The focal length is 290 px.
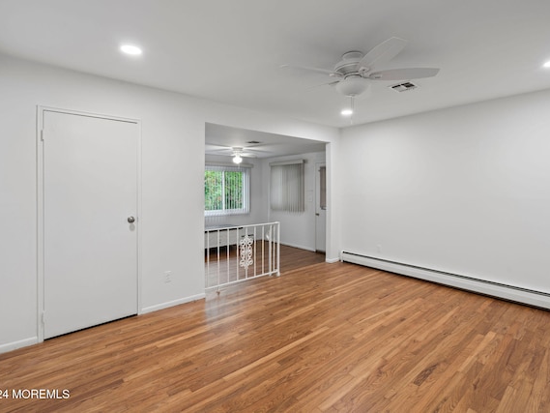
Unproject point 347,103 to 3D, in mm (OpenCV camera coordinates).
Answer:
(968, -1378, 3824)

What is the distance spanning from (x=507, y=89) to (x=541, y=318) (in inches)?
102

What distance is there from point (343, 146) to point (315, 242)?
2.44 m

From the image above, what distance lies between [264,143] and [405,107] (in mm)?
2529

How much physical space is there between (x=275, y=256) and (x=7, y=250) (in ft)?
14.3

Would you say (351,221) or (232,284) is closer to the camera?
(232,284)

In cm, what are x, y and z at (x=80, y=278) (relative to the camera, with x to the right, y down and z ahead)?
(-191, 71, 290)

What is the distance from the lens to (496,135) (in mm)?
3650

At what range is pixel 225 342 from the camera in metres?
2.64

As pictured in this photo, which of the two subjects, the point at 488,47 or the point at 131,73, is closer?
the point at 488,47

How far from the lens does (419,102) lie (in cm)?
379

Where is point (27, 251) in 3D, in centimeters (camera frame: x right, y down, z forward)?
(-220, 40, 263)

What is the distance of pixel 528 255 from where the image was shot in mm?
3445

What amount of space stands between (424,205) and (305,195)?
3.13 metres

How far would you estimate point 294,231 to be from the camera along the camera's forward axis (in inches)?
293

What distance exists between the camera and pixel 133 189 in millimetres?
3191

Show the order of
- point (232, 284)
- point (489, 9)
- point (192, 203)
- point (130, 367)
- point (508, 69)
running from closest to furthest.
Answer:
point (489, 9) < point (130, 367) < point (508, 69) < point (192, 203) < point (232, 284)

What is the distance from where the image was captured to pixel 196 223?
145 inches

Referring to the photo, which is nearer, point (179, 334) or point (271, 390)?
point (271, 390)

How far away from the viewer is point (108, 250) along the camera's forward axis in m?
3.05

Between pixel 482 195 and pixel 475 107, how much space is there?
3.88 ft

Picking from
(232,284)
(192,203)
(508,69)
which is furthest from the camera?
(232,284)

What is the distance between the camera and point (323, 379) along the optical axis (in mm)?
2113
